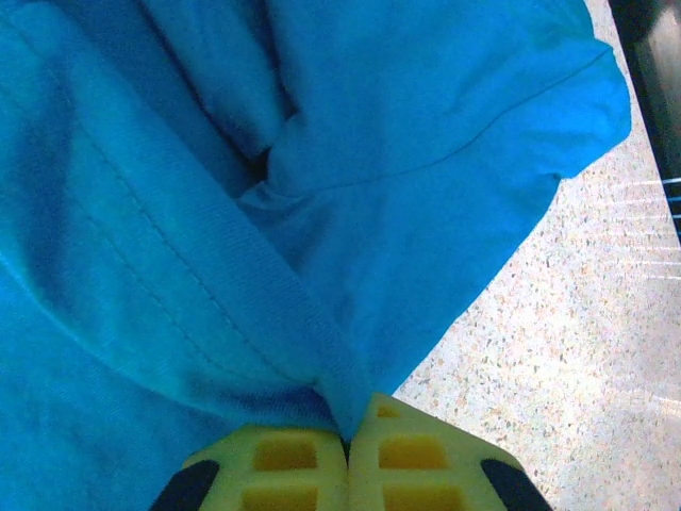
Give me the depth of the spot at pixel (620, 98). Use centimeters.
21.9 centimeters.
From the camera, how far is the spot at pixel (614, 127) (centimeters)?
22.2 centimeters.
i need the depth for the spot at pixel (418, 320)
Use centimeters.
17.0 centimeters.
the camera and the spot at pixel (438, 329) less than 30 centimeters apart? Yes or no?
Yes.
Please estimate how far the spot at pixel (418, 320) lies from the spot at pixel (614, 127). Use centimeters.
16.0 centimeters.
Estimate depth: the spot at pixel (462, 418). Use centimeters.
19.6 centimeters.
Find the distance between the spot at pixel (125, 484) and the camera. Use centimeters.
11.0 centimeters.
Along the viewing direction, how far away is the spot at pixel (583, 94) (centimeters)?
20.9 centimeters.
